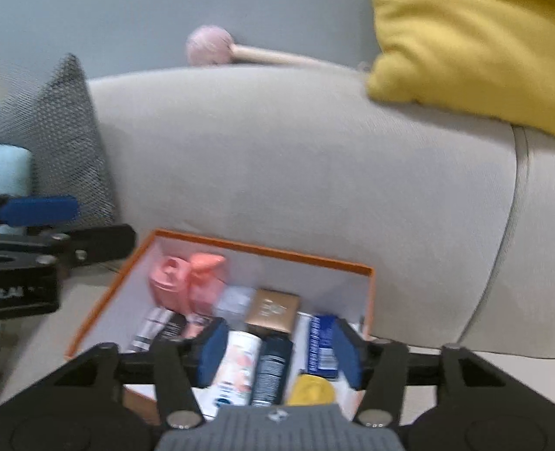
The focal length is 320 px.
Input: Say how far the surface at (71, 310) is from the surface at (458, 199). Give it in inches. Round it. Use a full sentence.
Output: Taking depth into account, the surface at (71, 310) and the surface at (458, 199) are 23 in apart.
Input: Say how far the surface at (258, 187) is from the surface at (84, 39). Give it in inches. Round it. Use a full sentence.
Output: Taking depth into account, the surface at (258, 187) and the surface at (84, 39) are 20 in apart.
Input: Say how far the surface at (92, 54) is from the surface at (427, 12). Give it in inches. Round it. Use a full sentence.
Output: Taking depth into account, the surface at (92, 54) and the surface at (427, 12) are 23 in apart.
